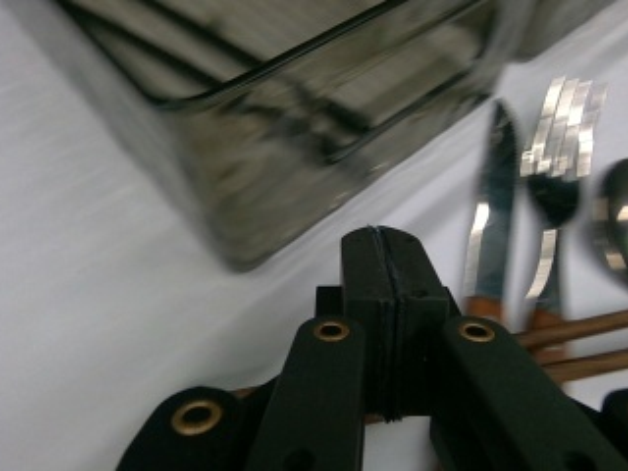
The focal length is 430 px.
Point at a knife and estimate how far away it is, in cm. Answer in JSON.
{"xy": [485, 265], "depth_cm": 15.0}
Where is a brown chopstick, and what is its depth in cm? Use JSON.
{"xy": [607, 322], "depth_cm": 13.2}
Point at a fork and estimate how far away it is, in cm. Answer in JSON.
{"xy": [558, 157], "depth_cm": 18.1}
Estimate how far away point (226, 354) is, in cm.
13.7
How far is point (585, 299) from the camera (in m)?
0.149
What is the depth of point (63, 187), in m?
0.169
